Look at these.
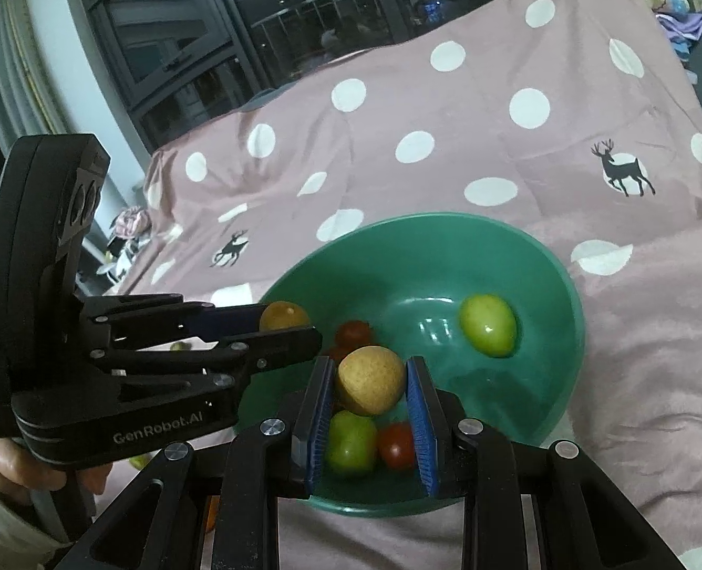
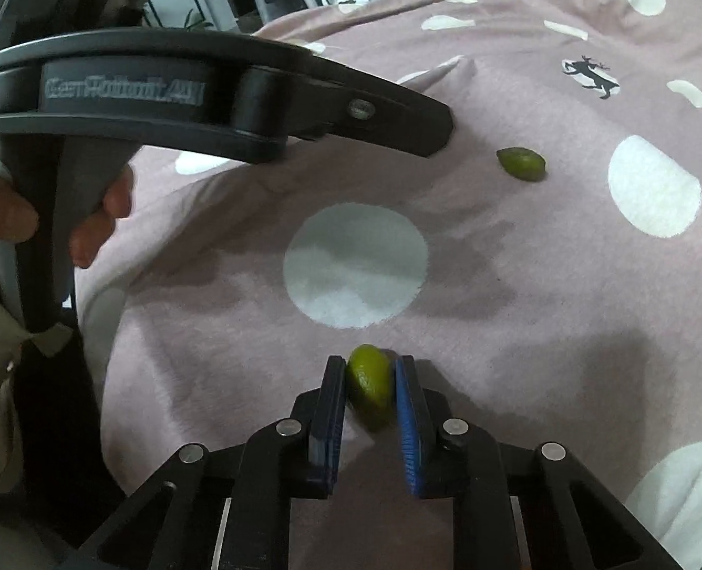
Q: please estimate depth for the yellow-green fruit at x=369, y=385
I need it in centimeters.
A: 11.0
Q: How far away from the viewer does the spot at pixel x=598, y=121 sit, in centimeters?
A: 14.1
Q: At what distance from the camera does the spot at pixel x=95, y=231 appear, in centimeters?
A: 9.7
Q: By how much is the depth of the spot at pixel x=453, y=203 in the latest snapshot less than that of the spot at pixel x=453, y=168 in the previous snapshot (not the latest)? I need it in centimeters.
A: 26.6
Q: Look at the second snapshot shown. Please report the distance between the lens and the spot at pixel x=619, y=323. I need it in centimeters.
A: 11.2
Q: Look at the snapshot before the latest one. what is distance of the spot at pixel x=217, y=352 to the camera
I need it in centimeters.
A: 11.9
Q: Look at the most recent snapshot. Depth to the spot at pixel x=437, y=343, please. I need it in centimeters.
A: 13.0
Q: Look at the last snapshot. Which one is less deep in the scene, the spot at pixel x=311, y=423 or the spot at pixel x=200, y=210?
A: spot at pixel x=311, y=423
